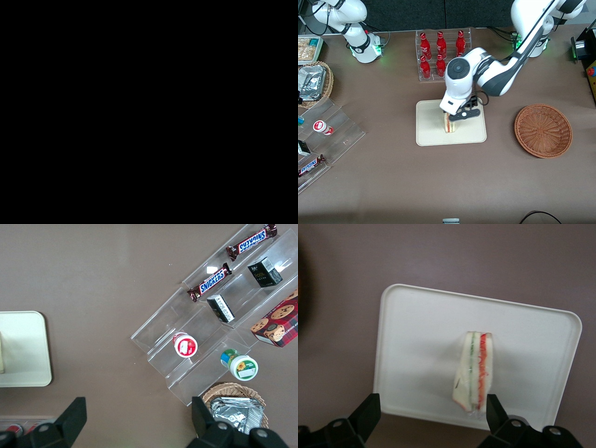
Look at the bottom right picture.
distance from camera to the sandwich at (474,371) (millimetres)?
approximately 296 millimetres
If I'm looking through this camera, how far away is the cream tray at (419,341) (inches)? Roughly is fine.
approximately 14 inches
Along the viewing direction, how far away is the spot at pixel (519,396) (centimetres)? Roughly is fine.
approximately 37 centimetres
